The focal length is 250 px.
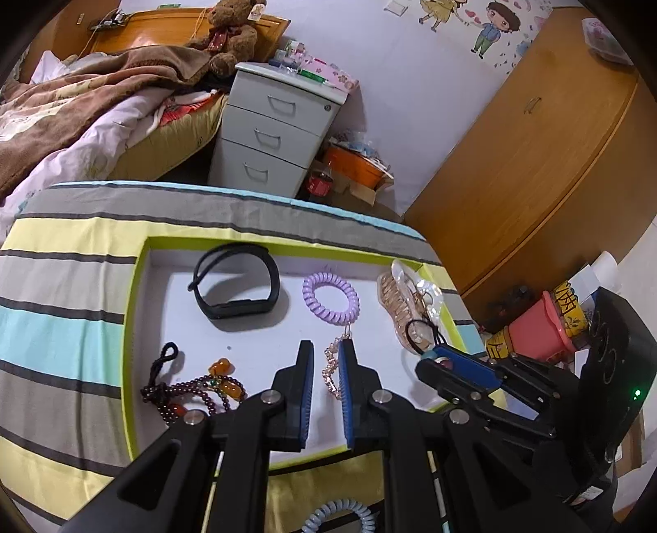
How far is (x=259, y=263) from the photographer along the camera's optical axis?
20.0 centimetres

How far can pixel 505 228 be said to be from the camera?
0.616m

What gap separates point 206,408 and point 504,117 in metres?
1.259

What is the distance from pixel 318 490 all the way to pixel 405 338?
15.4 centimetres

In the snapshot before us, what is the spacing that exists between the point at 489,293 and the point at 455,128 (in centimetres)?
91.8

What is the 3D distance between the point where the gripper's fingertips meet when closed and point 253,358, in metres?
0.061

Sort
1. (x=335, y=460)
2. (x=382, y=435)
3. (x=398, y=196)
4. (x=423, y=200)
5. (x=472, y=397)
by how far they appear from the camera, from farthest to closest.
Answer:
(x=398, y=196) > (x=423, y=200) > (x=335, y=460) > (x=472, y=397) > (x=382, y=435)

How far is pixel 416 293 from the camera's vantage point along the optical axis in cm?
23.7

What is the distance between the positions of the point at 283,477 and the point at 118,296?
0.167 metres

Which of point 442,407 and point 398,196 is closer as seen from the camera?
point 442,407

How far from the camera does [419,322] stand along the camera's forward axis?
21.1 cm

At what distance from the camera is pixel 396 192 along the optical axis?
4.470ft

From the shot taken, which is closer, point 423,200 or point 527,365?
point 527,365

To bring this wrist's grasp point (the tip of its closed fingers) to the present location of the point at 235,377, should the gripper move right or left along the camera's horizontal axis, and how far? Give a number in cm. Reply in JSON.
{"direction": "left", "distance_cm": 5.8}

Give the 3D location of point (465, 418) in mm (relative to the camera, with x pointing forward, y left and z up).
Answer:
(60, -43, -42)

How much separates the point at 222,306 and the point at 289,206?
168 mm

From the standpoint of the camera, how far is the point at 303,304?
208 millimetres

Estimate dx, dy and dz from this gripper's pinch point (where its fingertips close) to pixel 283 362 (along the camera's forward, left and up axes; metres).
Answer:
(0.040, 0.029, -0.022)

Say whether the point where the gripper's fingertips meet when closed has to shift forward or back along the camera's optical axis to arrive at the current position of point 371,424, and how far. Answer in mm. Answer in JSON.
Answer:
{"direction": "back", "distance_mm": 63}

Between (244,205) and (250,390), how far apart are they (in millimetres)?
190

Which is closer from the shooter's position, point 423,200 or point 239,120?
point 239,120

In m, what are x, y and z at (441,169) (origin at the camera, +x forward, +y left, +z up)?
(1.146, -0.623, 0.604)

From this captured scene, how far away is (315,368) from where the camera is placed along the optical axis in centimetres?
17.9

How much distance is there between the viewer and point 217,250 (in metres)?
0.158

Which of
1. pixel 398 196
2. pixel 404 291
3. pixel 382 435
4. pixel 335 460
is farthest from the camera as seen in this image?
pixel 398 196

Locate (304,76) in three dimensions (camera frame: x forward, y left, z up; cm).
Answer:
(76.8, 8.2, 83.3)

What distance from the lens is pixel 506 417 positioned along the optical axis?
9.6cm
